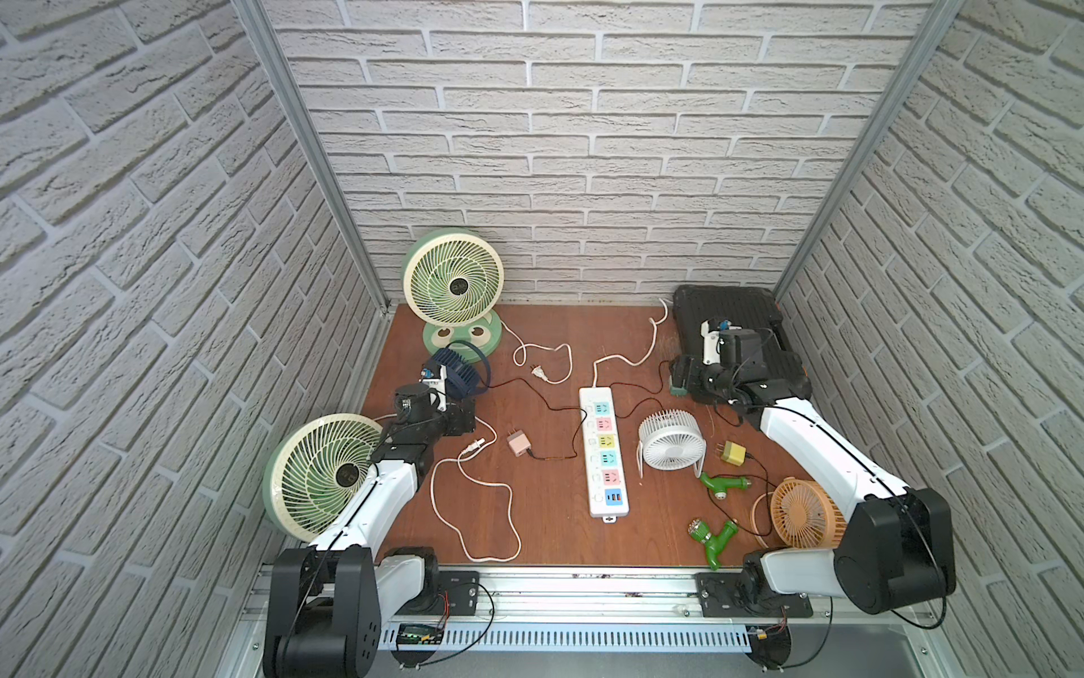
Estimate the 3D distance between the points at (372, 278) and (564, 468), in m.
0.751
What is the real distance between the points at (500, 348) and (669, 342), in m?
0.469
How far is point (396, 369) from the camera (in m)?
1.076
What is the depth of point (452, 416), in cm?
79.0
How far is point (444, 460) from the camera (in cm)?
91.3
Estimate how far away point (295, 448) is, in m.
0.720
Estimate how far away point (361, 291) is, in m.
1.160
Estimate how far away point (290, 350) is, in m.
0.852
